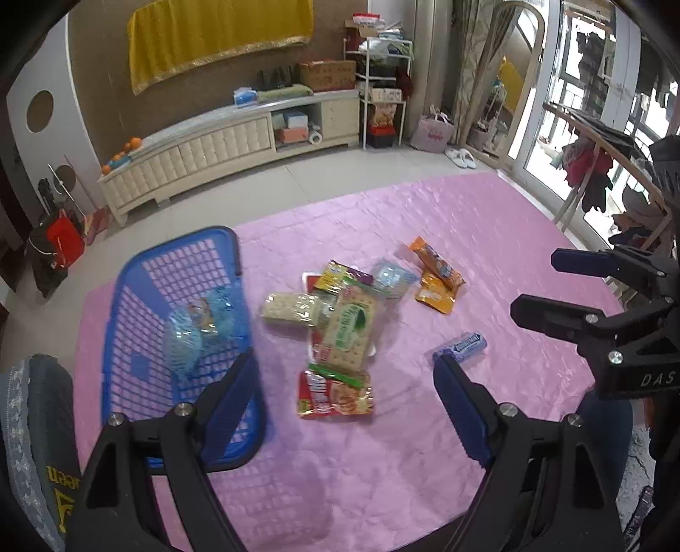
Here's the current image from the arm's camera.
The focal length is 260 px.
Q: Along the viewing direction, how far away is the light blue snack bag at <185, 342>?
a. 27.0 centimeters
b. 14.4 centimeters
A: a. 27.0 centimeters
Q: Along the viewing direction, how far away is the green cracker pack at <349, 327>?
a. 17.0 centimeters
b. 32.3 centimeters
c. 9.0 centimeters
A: b. 32.3 centimeters
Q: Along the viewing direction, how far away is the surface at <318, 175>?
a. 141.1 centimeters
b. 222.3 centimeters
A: a. 141.1 centimeters
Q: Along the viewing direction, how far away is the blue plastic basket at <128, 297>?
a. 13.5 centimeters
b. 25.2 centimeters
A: b. 25.2 centimeters
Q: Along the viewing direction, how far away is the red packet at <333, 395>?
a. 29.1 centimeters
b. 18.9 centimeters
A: a. 29.1 centimeters
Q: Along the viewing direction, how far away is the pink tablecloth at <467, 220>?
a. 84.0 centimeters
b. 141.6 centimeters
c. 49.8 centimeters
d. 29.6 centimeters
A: c. 49.8 centimeters
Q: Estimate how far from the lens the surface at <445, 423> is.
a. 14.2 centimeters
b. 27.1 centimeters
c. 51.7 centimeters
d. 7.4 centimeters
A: b. 27.1 centimeters
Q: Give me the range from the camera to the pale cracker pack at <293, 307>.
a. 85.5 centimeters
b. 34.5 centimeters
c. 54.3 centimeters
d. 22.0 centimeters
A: b. 34.5 centimeters
